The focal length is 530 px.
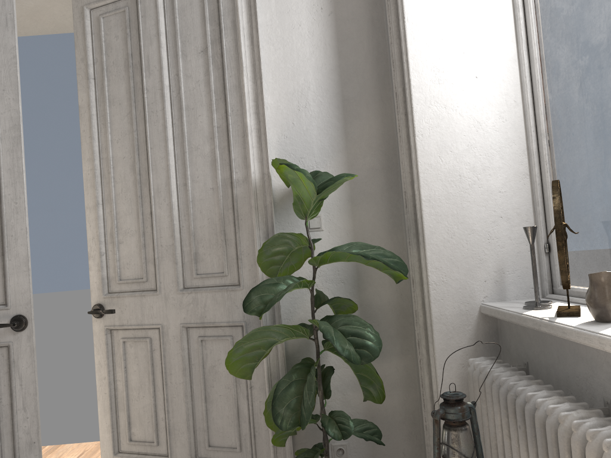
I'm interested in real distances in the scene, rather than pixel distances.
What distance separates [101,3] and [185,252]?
4.81 feet

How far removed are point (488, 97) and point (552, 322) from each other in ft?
3.42

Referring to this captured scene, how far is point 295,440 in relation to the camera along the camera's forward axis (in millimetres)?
2475

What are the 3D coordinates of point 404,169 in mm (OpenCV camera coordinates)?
(426, -277, 2270)

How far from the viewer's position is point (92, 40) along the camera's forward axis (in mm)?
2942

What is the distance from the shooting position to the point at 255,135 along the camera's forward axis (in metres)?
2.53

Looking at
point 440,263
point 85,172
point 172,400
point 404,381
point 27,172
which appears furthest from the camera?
point 27,172

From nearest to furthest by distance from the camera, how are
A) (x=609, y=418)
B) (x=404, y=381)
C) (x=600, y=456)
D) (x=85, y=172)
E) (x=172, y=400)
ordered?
1. (x=600, y=456)
2. (x=609, y=418)
3. (x=404, y=381)
4. (x=172, y=400)
5. (x=85, y=172)

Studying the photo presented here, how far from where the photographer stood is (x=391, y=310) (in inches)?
98.8

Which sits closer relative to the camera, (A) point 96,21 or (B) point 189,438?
(B) point 189,438

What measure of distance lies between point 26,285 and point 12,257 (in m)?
0.15

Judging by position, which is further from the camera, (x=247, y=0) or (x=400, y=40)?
(x=247, y=0)

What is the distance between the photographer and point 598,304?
4.73 feet

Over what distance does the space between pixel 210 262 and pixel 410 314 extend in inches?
39.8

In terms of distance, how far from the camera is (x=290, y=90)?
100 inches

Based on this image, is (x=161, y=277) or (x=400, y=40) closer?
(x=400, y=40)

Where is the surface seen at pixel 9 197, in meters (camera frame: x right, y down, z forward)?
(-1.41, -0.17, 2.53)

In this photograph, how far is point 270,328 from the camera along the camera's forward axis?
2180mm

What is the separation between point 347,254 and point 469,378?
2.14ft

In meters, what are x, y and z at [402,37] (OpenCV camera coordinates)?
(0.41, -0.82, 2.21)

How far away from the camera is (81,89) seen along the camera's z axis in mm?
2943

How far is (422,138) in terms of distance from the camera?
218 cm

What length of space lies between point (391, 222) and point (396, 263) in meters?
0.47
